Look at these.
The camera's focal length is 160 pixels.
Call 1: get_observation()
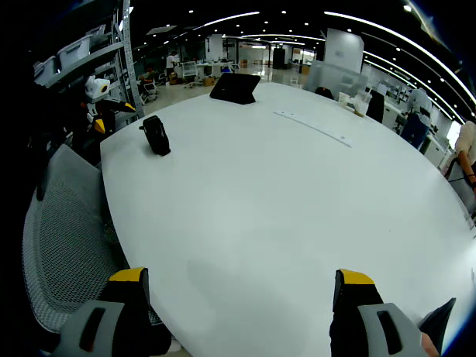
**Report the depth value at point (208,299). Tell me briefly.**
Depth: 15.3 centimeters.

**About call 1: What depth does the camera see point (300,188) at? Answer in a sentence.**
It's 27.3 centimeters away.

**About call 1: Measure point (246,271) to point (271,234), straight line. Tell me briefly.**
Somewhere around 6.4 centimeters.

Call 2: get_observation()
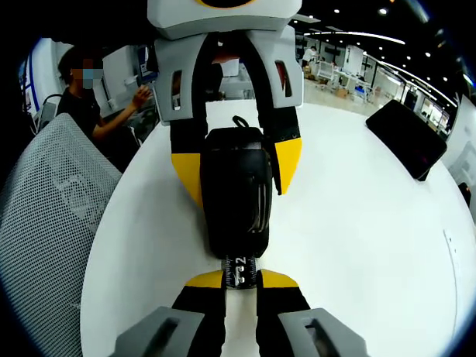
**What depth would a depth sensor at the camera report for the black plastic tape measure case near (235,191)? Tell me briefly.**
Roughly 10.0 centimeters.

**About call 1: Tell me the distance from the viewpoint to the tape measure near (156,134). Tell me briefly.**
Roughly 36.2 centimeters from the viewpoint.

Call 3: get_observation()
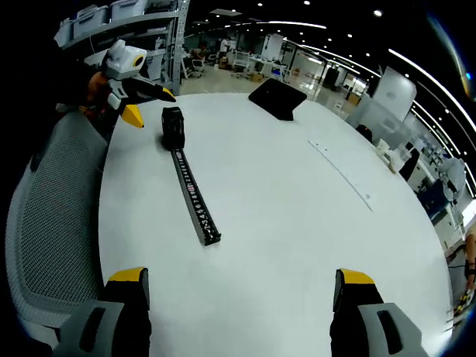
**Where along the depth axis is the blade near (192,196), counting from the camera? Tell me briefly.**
Estimated at 25.7 centimeters.

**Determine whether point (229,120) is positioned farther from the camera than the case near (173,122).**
yes

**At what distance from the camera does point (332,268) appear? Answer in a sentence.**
I'd say 20.3 centimeters.

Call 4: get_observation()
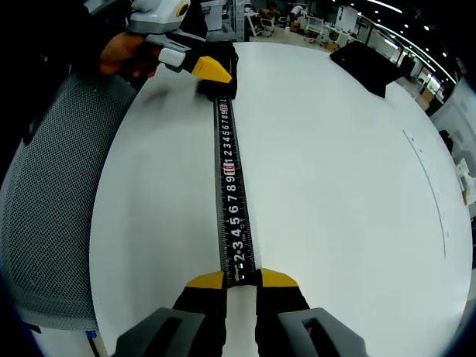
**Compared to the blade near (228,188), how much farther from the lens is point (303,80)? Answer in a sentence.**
Point (303,80) is 11.9 centimeters farther back.

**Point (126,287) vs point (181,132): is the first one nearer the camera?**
yes

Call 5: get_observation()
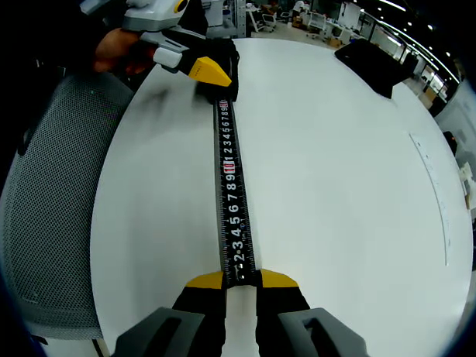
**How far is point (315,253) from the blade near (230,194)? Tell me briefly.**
Roughly 9.0 centimeters.

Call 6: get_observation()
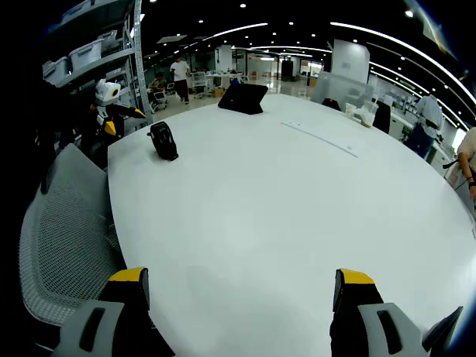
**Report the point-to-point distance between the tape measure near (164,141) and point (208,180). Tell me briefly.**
Somewhere around 17.4 centimeters.

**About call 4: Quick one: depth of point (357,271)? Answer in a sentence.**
It's roughly 10.7 centimeters from the lens.

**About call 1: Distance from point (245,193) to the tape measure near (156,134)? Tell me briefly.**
roughly 27.2 centimeters

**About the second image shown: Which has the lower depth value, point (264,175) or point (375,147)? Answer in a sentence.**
It's point (264,175).

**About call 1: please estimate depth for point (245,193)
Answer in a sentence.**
It's roughly 26.8 centimeters from the lens.

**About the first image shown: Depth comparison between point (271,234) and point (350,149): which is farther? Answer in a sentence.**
I think point (350,149).

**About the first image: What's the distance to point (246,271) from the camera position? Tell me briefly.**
Estimated at 17.8 centimeters.

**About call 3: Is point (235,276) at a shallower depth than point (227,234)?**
yes

